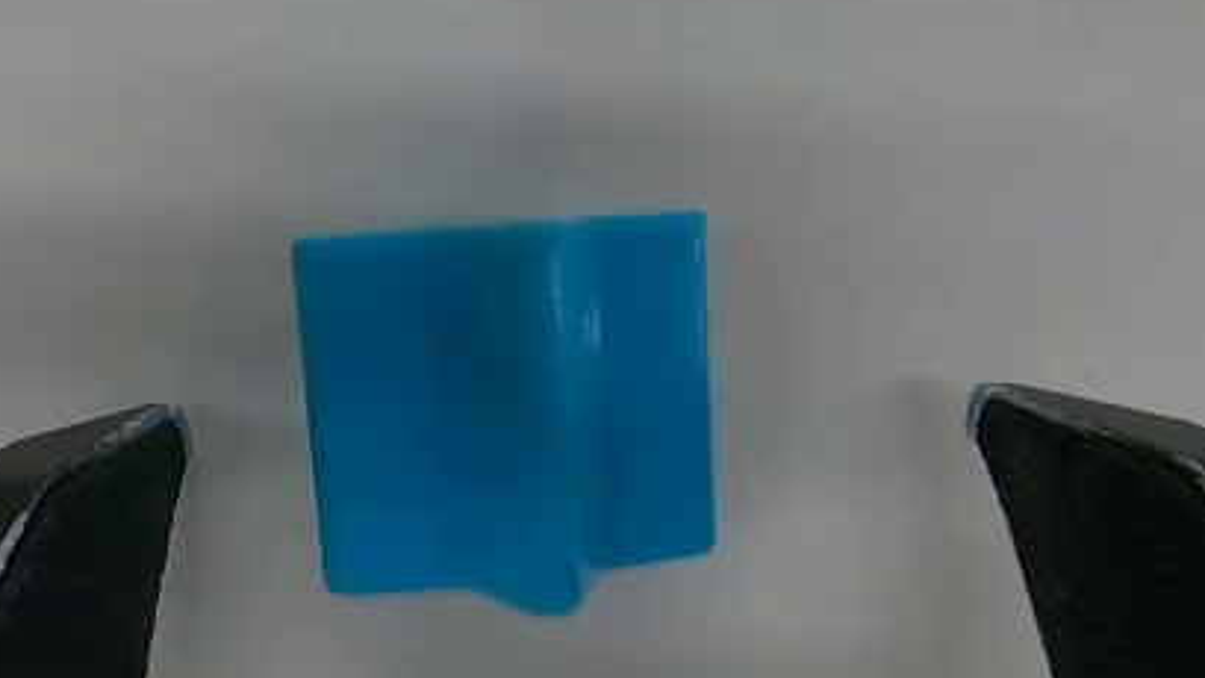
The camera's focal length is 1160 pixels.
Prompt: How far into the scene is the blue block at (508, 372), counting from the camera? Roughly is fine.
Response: 9 cm.

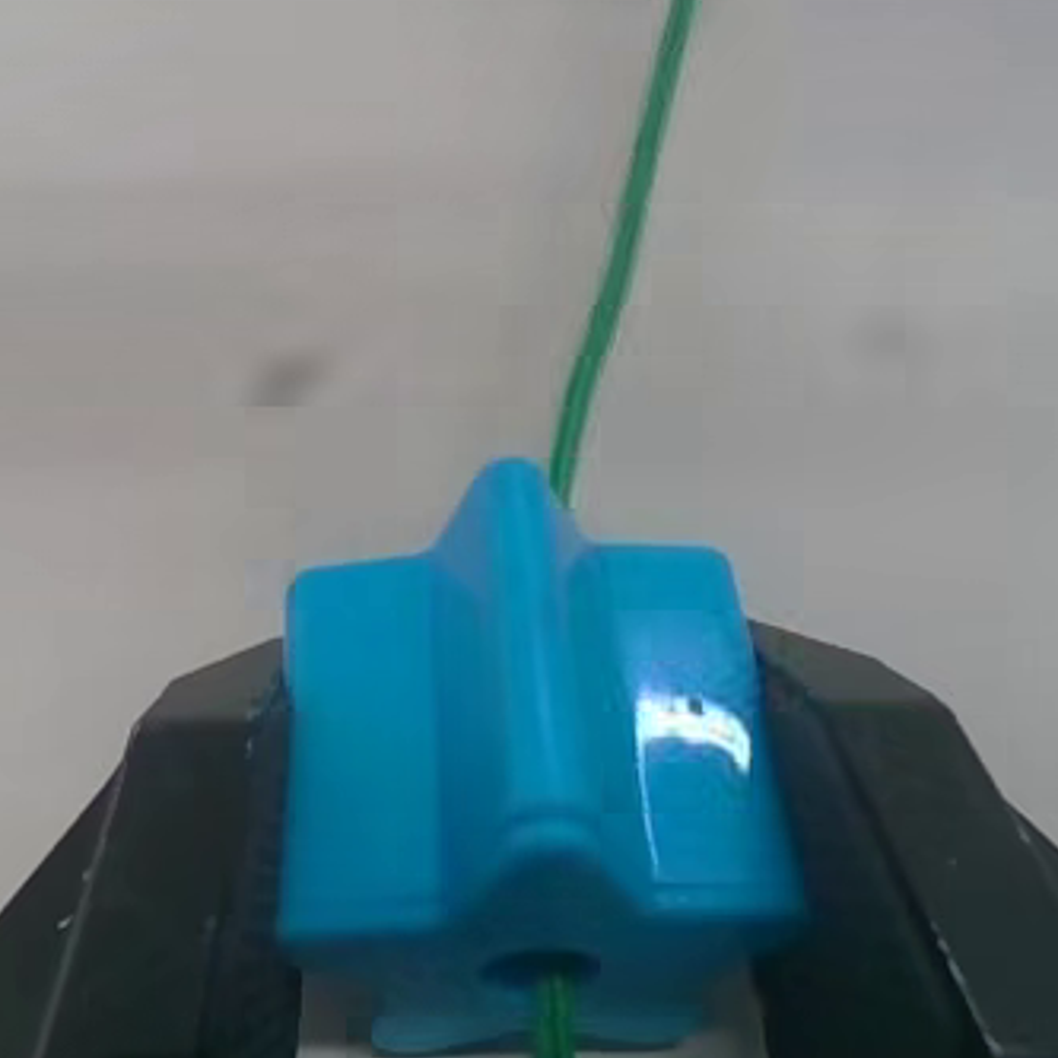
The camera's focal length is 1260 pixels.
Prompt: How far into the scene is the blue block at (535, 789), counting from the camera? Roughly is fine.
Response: 7 cm.

